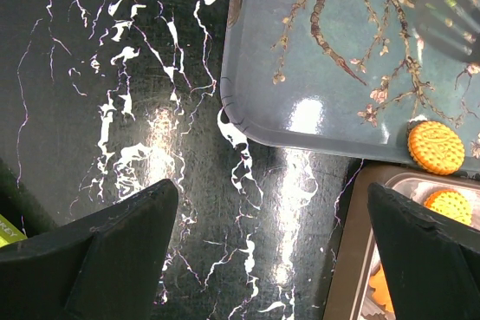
Prompt: Is the arm lined up on the tray at [307, 38], give or take 2cm?
Response: nope

Prompt: How far ahead along the tool axis is the round orange cookie at [436, 146] from the TCP?
Response: 9.4cm

Prompt: Project the fingertip-to-tray at [307, 38] vector onto the approach axis: how long is it?
Response: 16.0cm

Prompt: From the jaws, how far left or right is the round orange cookie at [436, 146]?
Response: 12.9cm right

